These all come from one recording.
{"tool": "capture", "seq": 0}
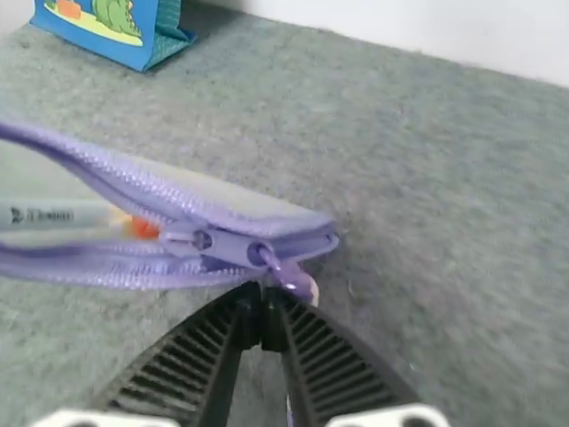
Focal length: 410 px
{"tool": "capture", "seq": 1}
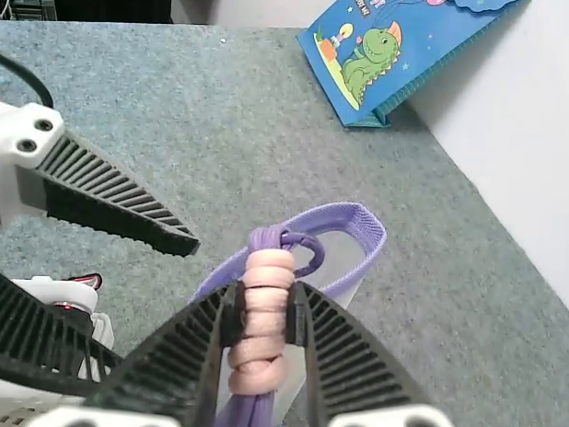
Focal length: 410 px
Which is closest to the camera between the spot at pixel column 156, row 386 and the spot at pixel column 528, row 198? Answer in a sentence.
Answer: The spot at pixel column 156, row 386 is the nearer one.
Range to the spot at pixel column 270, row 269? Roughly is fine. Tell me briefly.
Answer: Somewhere near 143 mm.
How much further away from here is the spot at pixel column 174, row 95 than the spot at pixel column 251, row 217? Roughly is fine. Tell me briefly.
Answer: About 80 mm further away.
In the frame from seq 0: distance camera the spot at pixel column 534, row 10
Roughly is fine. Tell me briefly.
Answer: Estimated at 333 mm.
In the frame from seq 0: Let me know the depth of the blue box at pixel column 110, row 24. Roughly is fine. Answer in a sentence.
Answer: It's roughly 443 mm from the lens.
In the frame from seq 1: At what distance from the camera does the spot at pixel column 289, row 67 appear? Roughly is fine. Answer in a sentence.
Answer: Its depth is about 626 mm.
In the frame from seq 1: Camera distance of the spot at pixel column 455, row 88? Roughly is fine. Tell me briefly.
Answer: Estimated at 575 mm.
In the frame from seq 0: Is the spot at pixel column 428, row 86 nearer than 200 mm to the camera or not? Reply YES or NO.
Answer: NO.
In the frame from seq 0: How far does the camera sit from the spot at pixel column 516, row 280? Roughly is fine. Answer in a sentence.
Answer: The camera is 260 mm from the spot at pixel column 516, row 280.
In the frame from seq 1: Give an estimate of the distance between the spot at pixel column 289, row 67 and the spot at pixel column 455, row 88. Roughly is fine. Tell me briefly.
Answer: Around 240 mm, point to point.
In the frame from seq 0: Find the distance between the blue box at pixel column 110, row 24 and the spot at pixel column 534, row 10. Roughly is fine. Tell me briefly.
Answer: Close to 403 mm.
